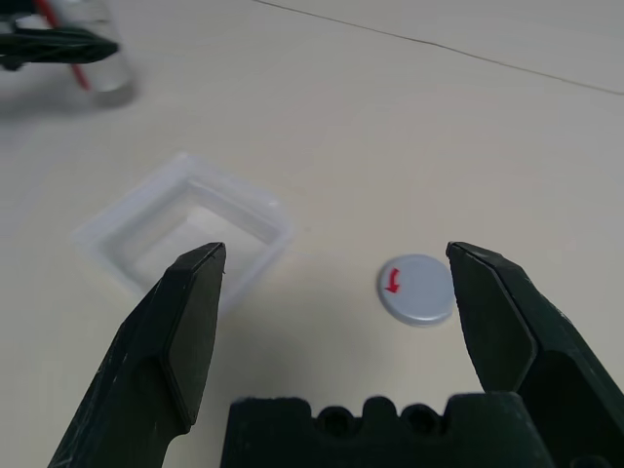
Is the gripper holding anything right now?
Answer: No, its jaws are open and nothing is held between them.
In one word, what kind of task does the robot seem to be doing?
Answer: Grasping
How much further from the lens than the surface at 393,262 is the surface at 164,21? Roughly is fine.
Answer: about 356 mm
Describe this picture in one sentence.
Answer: An open dark gripper is above a pale surface with a round grey lid-like object marked with a red arrow, a translucent white tray, and a blurry clear object with a red stripe in the corner.
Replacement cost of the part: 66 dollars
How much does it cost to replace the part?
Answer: 66 dollars
